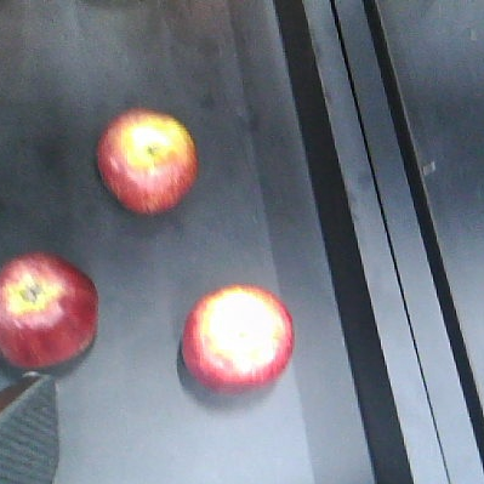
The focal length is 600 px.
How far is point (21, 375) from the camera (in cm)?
43.2
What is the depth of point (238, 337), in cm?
39.7
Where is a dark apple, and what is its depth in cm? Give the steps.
Pixel: (238, 332)
Edge pixels: (182, 339), (292, 339)
Size in the image = 292 - 182 = 110 px
Actual size: about 7.6 cm
Depth = focal length * actual size / size in the image = 600 * 7.6 / 110 = 41.5 cm
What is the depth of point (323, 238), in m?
0.505
